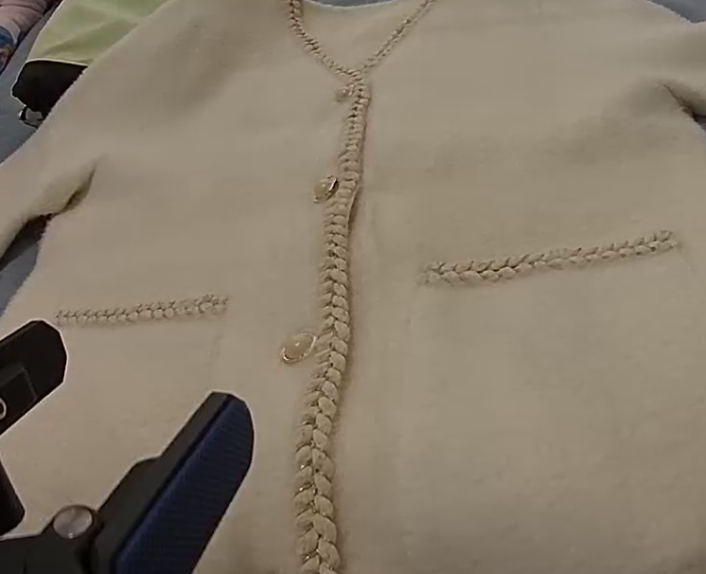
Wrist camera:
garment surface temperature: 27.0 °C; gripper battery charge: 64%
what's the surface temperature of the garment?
27.0 °C
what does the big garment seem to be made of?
it looks like a soft, fuzzy wool-like fabric.
How far away does the cardigan seen at (542, 335) sit from the point where this was shot? In cm, please. Answer in a sentence.
Measured from the camera, the cardigan seen at (542, 335) is 27.0 cm away.
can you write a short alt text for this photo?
a cream garment with braided trim is laid out flat, with part of a robot gripper in the lower left corner.
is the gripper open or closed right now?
it's open, with a clear gap between its two jaws.
